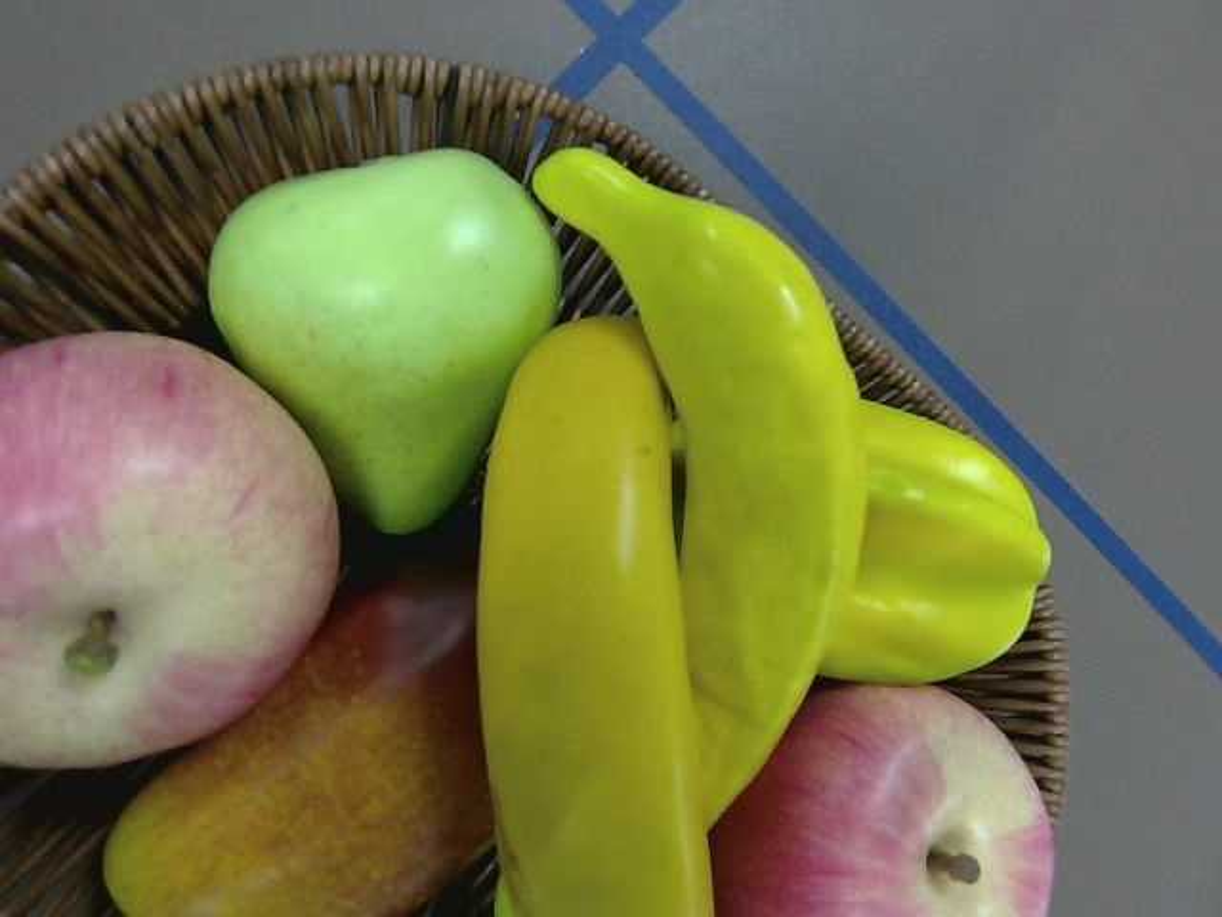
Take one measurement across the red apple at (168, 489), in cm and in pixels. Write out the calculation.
Physical size ~ 7.7 cm
Edges: (168, 339), (168, 747)
Apparent size = 747 - 339 = 408 px
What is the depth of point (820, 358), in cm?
15.9
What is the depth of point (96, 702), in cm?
15.5
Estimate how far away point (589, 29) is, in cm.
27.2
